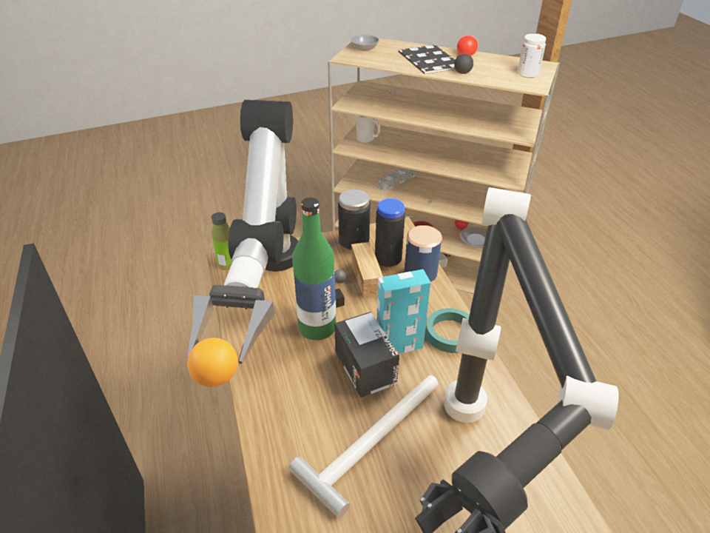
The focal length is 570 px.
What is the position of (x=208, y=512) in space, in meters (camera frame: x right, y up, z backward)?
(-0.448, -0.751, -1.747)

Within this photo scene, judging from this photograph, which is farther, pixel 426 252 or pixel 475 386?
pixel 426 252

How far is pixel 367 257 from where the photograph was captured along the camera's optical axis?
1.24 metres

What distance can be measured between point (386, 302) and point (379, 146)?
144.5 centimetres

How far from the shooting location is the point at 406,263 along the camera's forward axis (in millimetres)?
1242

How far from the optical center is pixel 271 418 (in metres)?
0.99

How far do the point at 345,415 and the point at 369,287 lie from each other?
0.30 m

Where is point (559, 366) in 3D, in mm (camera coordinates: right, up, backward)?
(256, -125, -716)

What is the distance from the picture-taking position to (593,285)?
2.53 m

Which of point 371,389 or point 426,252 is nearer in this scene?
point 371,389

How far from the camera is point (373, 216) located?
2.60m

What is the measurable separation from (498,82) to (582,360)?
1436 millimetres

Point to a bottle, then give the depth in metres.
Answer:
(314, 277), 1.020 metres

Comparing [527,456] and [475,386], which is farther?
[475,386]

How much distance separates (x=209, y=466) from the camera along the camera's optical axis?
186.5 centimetres

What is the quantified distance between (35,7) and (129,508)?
2.84 m

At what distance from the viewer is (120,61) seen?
11.412ft

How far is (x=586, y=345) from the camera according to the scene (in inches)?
89.10
